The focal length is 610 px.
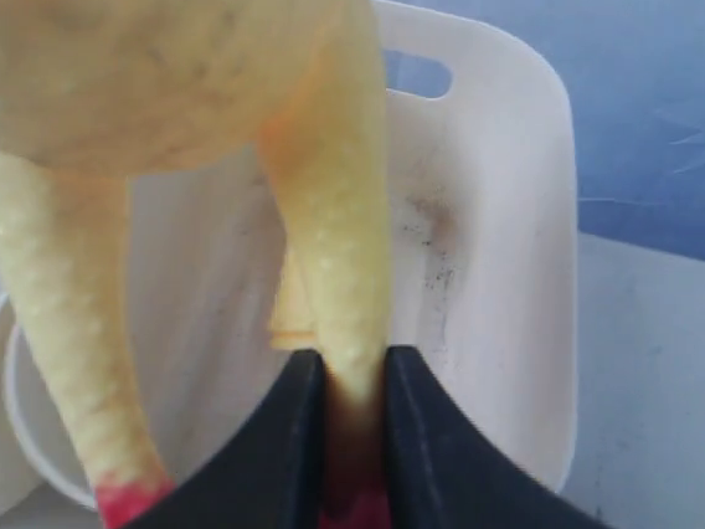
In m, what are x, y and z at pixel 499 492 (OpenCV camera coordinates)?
(0.017, 0.026, 0.071)

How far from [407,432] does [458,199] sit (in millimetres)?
297

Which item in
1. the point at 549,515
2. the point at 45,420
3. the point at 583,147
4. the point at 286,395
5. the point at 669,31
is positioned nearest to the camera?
the point at 549,515

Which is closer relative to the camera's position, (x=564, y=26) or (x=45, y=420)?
(x=45, y=420)

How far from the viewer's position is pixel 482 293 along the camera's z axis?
1.101 ft

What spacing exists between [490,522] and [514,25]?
42.7cm

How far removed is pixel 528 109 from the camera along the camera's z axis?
0.294 metres

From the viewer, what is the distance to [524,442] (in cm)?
22.0

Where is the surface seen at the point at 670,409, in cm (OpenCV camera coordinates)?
(18.8, 8.5, 36.9)

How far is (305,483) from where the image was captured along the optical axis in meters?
0.083

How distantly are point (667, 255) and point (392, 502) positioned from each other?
397 millimetres

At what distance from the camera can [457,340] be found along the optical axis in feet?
1.157

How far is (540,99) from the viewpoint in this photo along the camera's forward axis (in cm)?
28.7

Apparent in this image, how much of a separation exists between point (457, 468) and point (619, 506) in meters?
0.307

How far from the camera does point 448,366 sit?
0.350 m

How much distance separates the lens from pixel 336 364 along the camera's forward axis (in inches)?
4.28

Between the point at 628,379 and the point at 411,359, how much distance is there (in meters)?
0.313

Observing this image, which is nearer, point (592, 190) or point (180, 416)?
point (180, 416)

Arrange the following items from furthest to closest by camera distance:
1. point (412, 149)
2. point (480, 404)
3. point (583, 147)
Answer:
point (583, 147), point (412, 149), point (480, 404)

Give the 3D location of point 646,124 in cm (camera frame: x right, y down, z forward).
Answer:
(22.7, -10.8, 47.1)

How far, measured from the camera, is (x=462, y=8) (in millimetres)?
429

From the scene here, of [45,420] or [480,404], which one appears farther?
[480,404]

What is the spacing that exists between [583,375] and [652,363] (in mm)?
47
